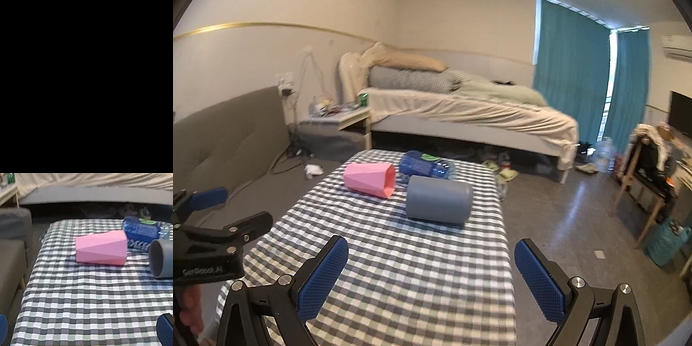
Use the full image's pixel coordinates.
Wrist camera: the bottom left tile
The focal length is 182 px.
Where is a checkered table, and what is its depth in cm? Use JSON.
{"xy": [103, 341], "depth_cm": 22.4}
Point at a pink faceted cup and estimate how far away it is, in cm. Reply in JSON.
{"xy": [101, 249], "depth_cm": 33.1}
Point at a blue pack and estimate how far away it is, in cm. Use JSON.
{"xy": [140, 232], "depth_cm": 37.1}
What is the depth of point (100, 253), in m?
0.332
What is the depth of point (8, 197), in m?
1.232
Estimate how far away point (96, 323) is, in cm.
24.8
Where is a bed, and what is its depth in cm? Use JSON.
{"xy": [103, 178], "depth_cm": 143.7}
